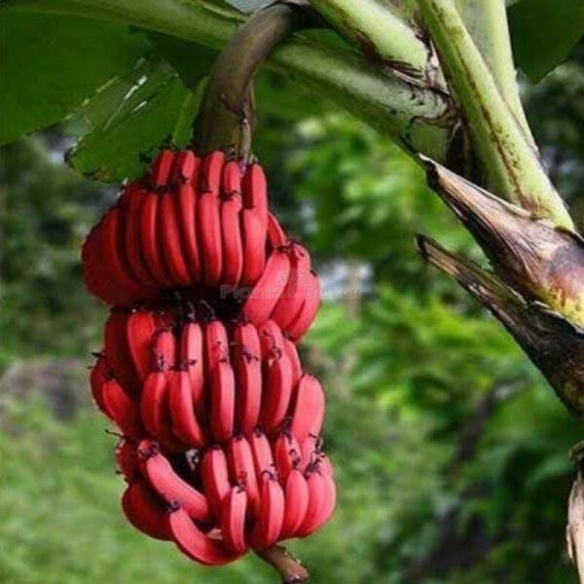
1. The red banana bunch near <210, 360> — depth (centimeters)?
Around 314.7 centimeters
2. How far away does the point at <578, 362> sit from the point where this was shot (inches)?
Around 124.4 inches
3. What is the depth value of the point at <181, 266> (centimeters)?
Around 318.8 centimeters
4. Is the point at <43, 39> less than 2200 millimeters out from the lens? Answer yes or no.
No
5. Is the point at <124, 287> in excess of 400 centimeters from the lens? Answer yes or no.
No
